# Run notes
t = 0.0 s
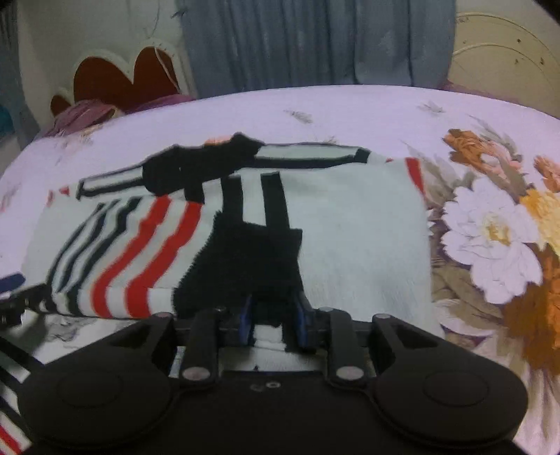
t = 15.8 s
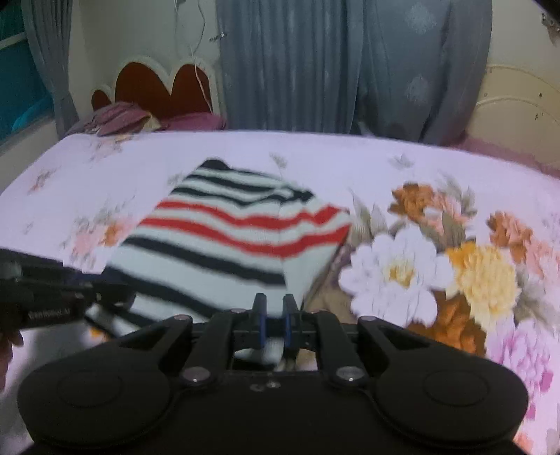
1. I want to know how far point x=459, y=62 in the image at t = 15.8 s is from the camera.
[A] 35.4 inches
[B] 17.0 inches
A
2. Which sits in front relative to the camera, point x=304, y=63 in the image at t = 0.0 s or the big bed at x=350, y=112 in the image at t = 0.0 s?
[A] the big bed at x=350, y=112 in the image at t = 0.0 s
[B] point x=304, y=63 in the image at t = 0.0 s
A
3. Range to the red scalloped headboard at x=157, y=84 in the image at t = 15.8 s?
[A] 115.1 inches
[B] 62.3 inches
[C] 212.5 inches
B
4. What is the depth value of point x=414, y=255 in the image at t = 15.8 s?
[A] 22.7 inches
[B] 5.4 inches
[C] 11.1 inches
C
